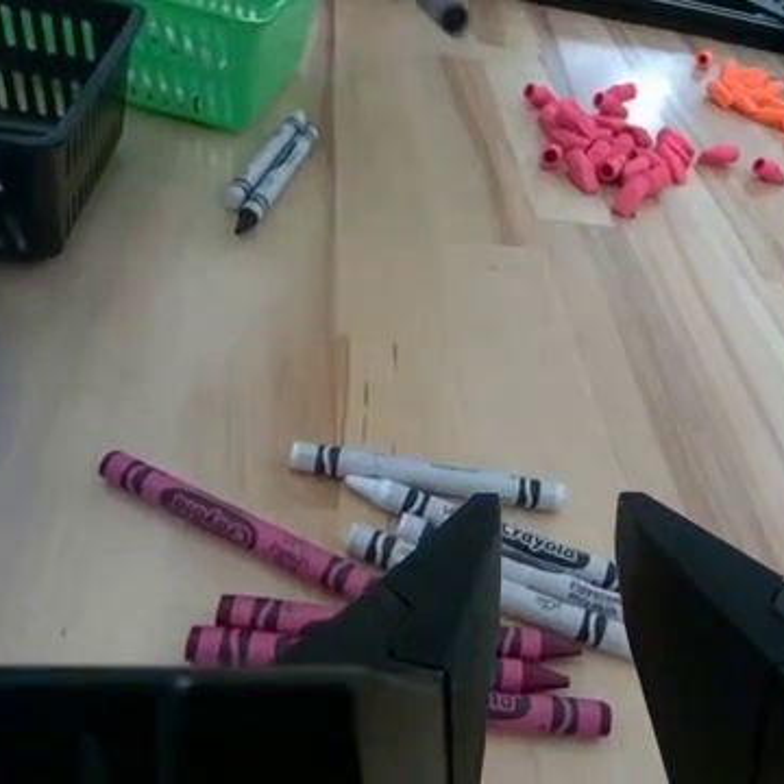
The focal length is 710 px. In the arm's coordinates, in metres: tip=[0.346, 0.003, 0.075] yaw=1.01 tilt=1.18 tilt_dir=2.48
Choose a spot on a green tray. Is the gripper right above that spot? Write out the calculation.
Green tray: pixel (221, 51)
Going straight down, the gripper lands at: (461, 728)
Error right in the image ≈ -0.120 m
Error up in the image ≈ 0.242 m
Image right, in the arm's axes = (cos(yaw), sin(yaw)) = (cos(1.01), sin(1.01)) = (0.532, 0.847)
Image up, in the arm's axes = (-sin(yaw), cos(yaw)) = (-0.847, 0.532)
Move = error right × image right + error up × image up = -0.120 × (0.532, 0.847) + 0.242 × (-0.847, 0.532) = (-0.269, 0.027) m
New position = tip + move = (0.346, 0.003) + (-0.269, 0.027) = (0.077, 0.030) m
Distance to move = √((-0.269)² + 0.027²) = 0.270 m
Lined up (within 0.02 m)? 0.270 ≥ 0.02, so no
